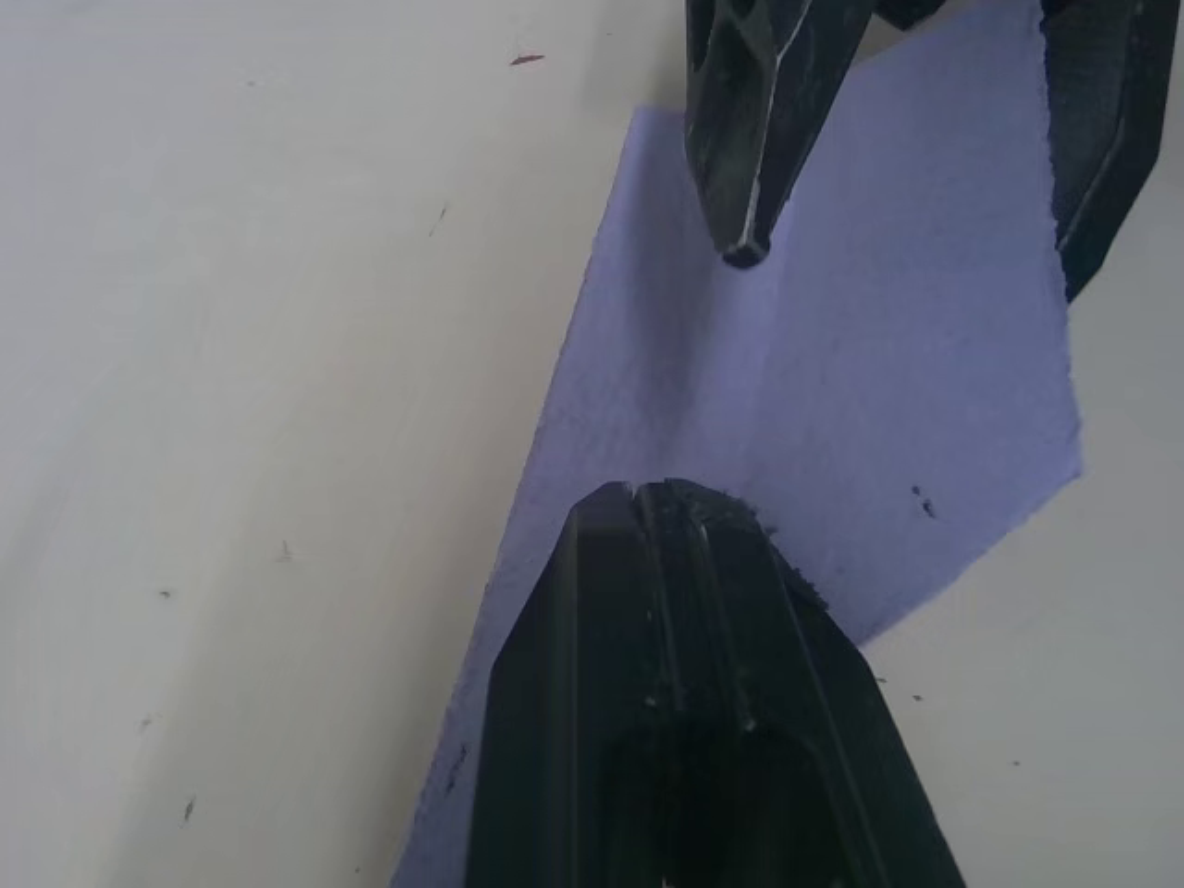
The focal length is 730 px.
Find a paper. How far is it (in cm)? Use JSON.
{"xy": [870, 387], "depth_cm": 9.7}
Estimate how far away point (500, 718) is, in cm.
6.3
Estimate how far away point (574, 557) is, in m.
0.07
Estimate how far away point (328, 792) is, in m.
0.10
